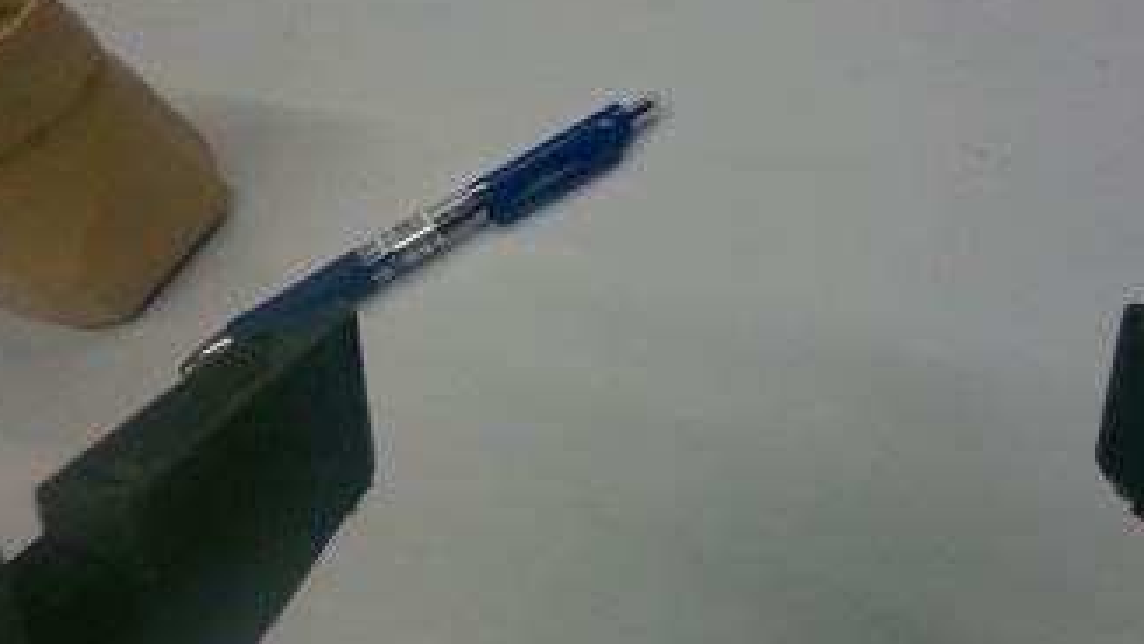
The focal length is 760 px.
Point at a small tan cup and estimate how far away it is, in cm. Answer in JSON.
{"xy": [43, 159], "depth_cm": 18.1}
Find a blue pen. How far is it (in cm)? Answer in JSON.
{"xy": [449, 225], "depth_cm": 21.0}
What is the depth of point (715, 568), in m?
0.154
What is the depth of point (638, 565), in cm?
15.6
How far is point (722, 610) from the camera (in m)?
0.149
